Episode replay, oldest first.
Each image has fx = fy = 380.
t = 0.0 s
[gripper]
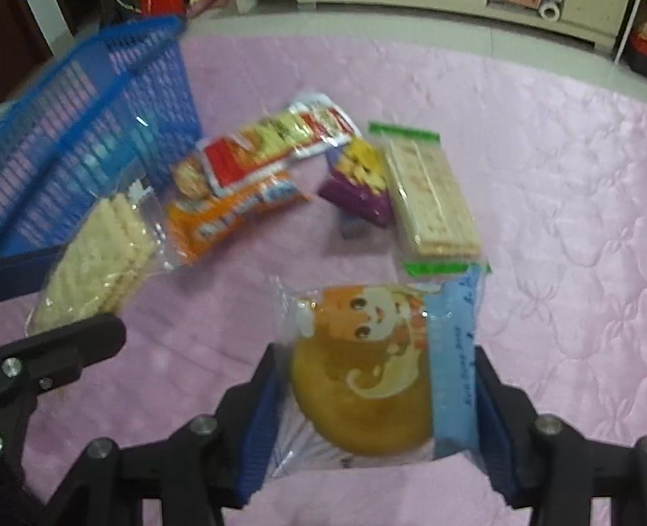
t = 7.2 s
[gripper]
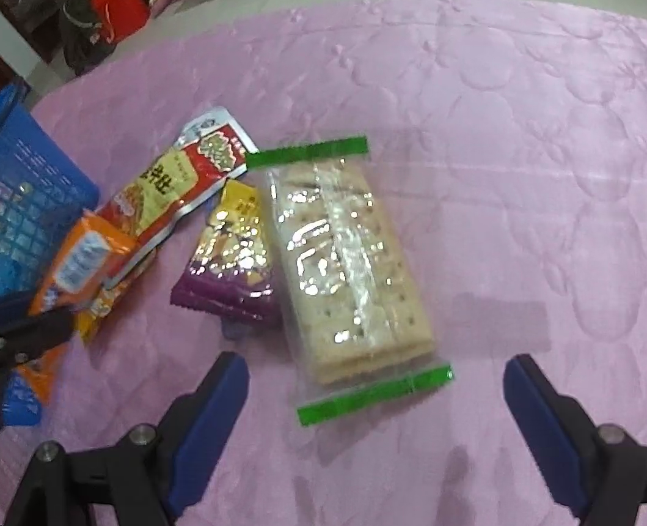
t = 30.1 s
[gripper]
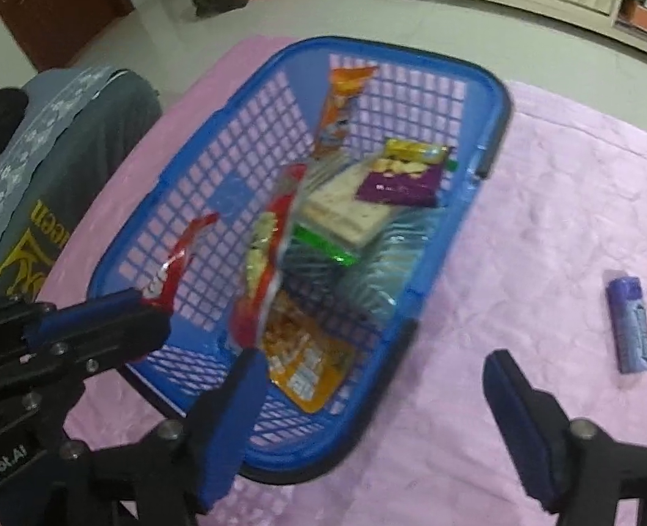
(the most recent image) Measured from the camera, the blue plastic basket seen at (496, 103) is 187 mm away.
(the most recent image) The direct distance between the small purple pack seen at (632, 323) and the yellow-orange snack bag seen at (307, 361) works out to 250 mm.
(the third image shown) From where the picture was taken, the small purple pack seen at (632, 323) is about 208 mm away.
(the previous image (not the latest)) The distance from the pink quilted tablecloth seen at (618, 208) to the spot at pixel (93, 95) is 540 mm.
